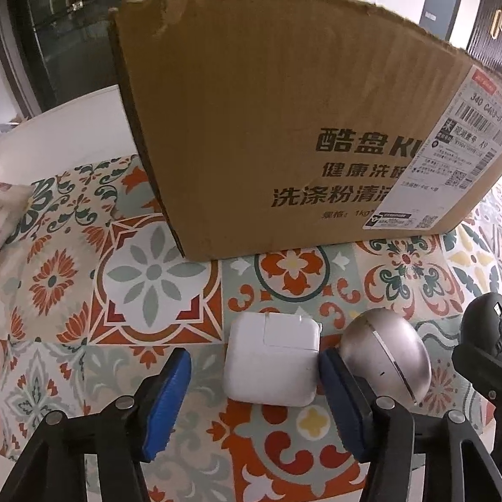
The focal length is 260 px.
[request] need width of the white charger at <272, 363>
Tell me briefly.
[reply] Roughly 39 mm.
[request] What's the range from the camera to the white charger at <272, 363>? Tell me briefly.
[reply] About 103 mm.
